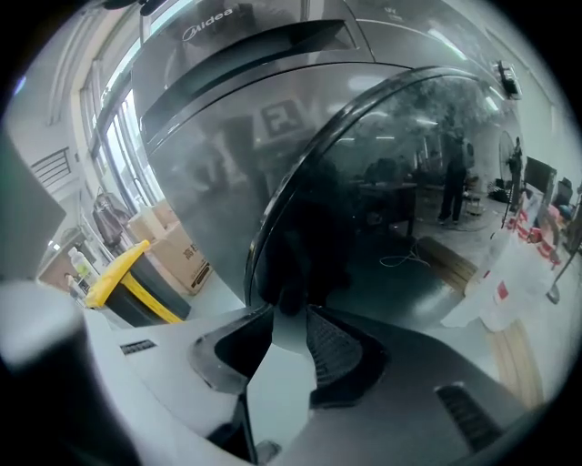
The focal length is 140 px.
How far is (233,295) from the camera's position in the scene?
0.832 meters

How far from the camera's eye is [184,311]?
71.1 centimetres

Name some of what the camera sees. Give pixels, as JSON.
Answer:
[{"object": "washing machine", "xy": [272, 92]}, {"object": "door", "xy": [383, 200]}]

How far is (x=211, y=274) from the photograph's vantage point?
3.390ft

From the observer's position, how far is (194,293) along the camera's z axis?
0.858m

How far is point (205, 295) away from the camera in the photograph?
86.2cm

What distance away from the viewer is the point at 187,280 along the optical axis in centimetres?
82.5

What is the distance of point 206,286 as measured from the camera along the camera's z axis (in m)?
0.933

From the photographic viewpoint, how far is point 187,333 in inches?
1.92
